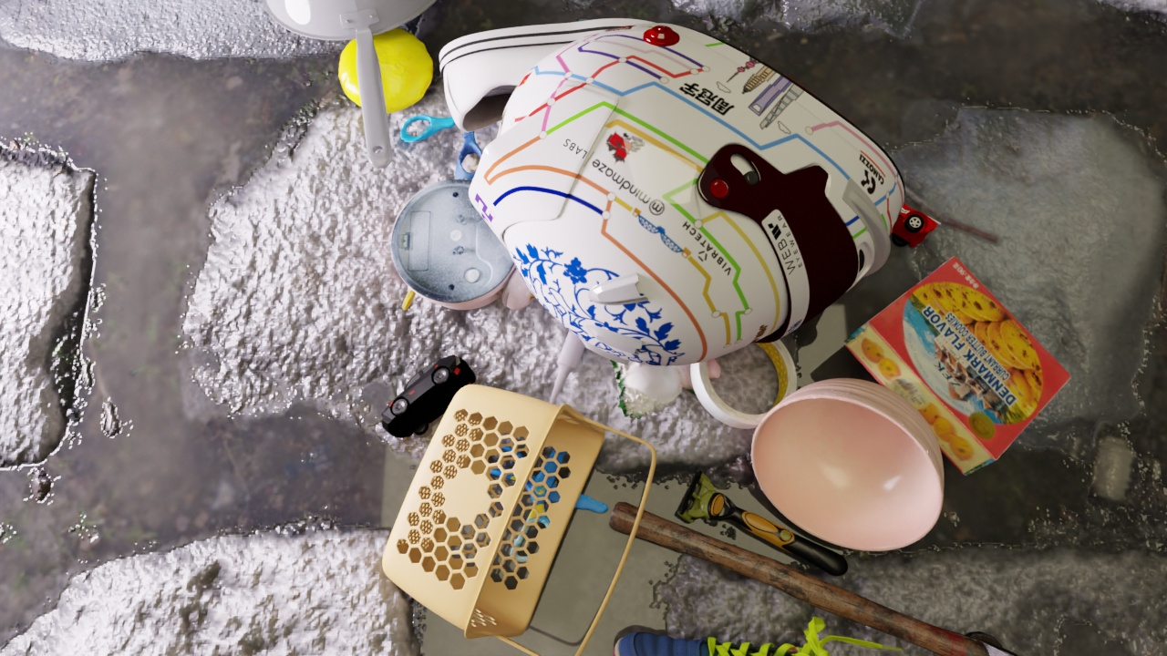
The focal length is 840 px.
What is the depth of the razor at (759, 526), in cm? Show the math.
Edge pixels: (690, 483), (842, 575)
Actual size across the line of sight ≈ 14.9 cm
Size in the image = √((842 - 690)² + (575 - 483)²) = 178 px
Distance from the camera = focal length × actual size / size in the image = 840 × 14.9 / 178 = 70.3 cm
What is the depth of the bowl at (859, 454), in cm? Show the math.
Edge pixels: (752, 465), (943, 465)
Actual size across the line of sight ≈ 15.4 cm
Size in the image = 943 - 752 = 191 px
Distance from the camera = focal length × actual size / size in the image = 840 × 15.4 / 191 = 67.7 cm
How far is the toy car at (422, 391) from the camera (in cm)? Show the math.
Edge pixels: (463, 359), (389, 434)
Actual size across the line of sight ≈ 9.3 cm
Size in the image = √((463 - 389)² + (434 - 359)²) = 105 px
Distance from the camera = focal length × actual size / size in the image = 840 × 9.3 / 105 = 74.4 cm
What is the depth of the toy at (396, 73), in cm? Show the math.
Edge pixels: (337, 70), (433, 70)
Actual size across the line of sight ≈ 9.5 cm
Size in the image = 433 - 337 = 96 px
Distance from the camera = focal length × actual size / size in the image = 840 × 9.5 / 96 = 83.1 cm
